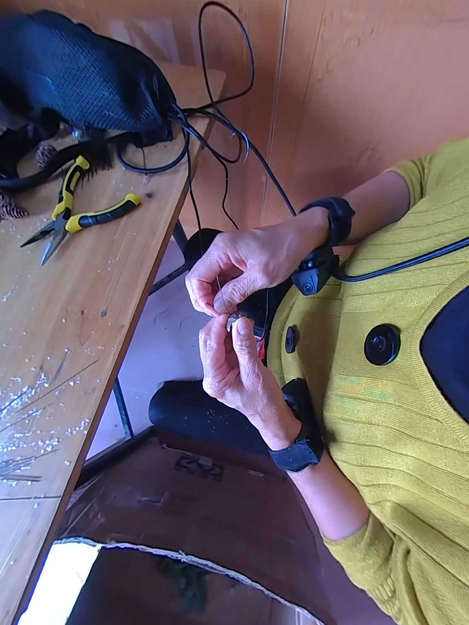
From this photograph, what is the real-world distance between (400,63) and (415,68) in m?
0.028

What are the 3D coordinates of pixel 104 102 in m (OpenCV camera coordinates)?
(-0.173, -0.278, 0.307)

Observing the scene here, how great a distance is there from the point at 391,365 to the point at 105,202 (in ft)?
1.262

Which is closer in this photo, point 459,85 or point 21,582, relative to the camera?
point 21,582

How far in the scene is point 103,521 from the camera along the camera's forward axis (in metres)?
0.443

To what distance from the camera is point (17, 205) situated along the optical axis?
31.3 centimetres

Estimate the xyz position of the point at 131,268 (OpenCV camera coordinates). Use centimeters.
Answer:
(-13.1, -5.6, 29.5)

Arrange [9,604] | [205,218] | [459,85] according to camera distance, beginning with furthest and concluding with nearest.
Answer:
[205,218] > [459,85] > [9,604]

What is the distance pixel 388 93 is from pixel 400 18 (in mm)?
95

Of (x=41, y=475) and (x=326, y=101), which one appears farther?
(x=326, y=101)

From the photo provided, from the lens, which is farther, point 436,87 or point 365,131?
point 365,131

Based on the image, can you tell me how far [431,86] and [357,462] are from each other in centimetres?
61.0

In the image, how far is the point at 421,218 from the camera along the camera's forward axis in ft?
0.724

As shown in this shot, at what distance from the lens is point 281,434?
0.740 feet

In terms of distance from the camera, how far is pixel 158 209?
0.314 meters

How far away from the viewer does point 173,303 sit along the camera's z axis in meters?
1.014

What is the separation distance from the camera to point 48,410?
25.6 centimetres

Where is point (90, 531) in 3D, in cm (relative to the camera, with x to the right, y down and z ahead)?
(-26.0, 39.6, 42.0)

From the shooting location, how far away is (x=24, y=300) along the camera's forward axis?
0.291 m

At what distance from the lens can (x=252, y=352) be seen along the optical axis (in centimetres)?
21.6

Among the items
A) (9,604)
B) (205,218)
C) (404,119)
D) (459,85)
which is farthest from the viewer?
(205,218)

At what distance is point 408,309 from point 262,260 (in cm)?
13.0

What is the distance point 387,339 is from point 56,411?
34.5cm
